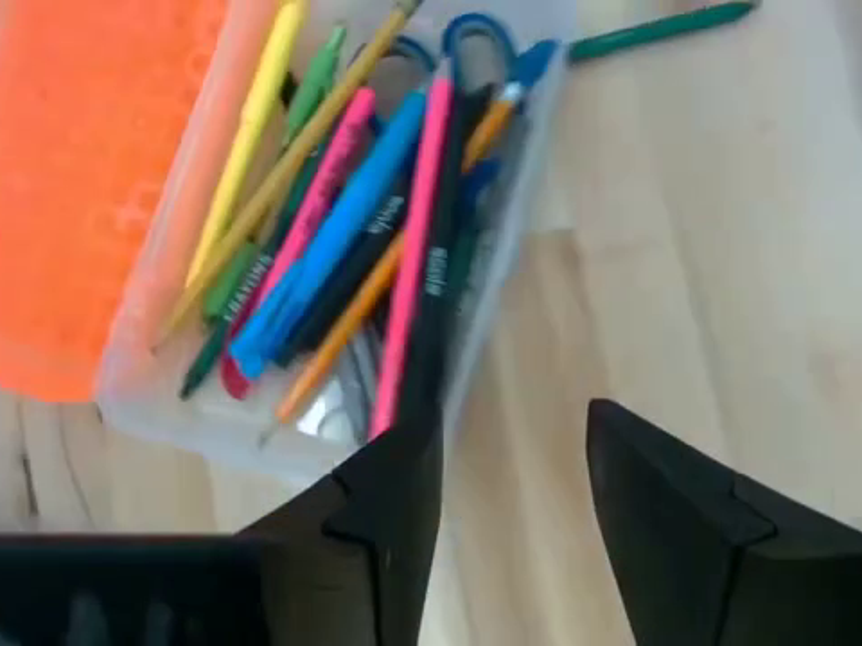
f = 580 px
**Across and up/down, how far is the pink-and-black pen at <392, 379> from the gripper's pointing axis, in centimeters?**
Go 4.0 centimeters left and 4.2 centimeters down.

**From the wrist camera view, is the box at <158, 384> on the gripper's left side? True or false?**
true

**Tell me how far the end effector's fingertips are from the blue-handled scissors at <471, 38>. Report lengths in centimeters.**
About 20.9 centimeters.

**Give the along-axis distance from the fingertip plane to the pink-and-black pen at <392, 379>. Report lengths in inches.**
4.4 inches or so.

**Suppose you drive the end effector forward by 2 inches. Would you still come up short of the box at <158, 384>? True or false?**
true

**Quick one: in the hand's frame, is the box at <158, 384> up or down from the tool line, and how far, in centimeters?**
Move 5.2 centimeters down.

